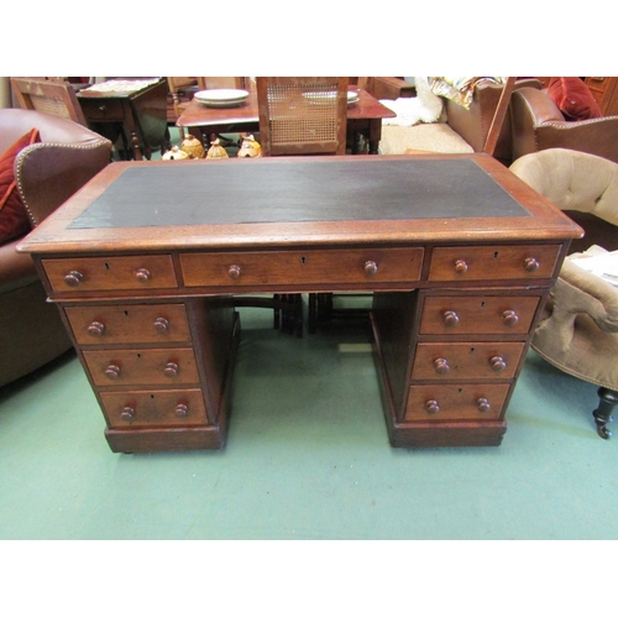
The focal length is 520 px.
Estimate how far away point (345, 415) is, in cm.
178.0
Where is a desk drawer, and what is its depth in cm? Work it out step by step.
Pixel: (302, 267)
Endpoints: (183, 270), (420, 265)
Span in the image = √((420 − 183)² + (270 − 265)²) = 237 px
Physical span ≈ 61.0 cm
Distance from the camera = focal length × physical span / span in the image = 520 × 61.0 / 237 = 133.8 cm
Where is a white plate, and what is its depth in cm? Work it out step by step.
Pixel: (221, 97)
Endpoints: (195, 97), (247, 97)
Span in the image = 247 − 195 = 52 px
Physical span ≈ 24.1 cm
Distance from the camera = focal length × physical span / span in the image = 520 × 24.1 / 52 = 241.0 cm
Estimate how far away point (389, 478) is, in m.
1.59
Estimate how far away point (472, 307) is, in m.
1.41
